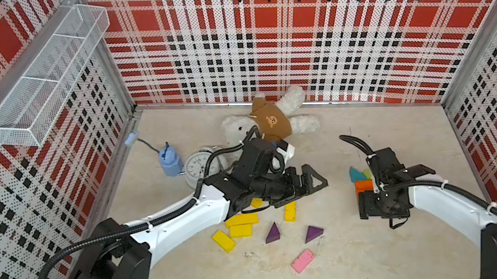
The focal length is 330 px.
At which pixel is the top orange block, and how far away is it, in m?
(359, 184), 1.014 m
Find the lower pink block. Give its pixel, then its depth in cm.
(306, 258), 87.2 cm
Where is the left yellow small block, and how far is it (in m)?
(224, 241), 0.906 m
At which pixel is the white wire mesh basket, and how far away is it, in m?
(26, 118), 0.693 m
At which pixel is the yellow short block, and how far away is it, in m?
(237, 231), 0.915 m
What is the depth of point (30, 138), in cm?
63.3
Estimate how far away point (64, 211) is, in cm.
89.5
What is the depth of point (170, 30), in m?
1.038
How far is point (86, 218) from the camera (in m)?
1.001
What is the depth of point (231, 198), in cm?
59.6
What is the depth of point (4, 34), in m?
0.729
